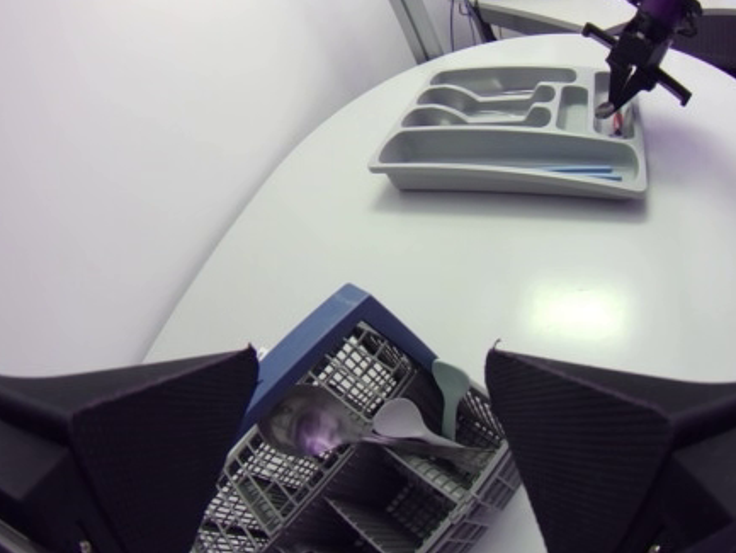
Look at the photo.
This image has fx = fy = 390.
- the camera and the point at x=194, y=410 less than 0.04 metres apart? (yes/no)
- no
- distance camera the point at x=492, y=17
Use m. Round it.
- Roughly 1.01 metres.
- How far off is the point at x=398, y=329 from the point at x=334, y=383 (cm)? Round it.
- Straight line: 10 centimetres.
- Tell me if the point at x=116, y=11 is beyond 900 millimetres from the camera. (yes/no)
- no
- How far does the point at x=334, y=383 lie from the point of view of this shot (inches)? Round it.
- It's roughly 10 inches from the lens.
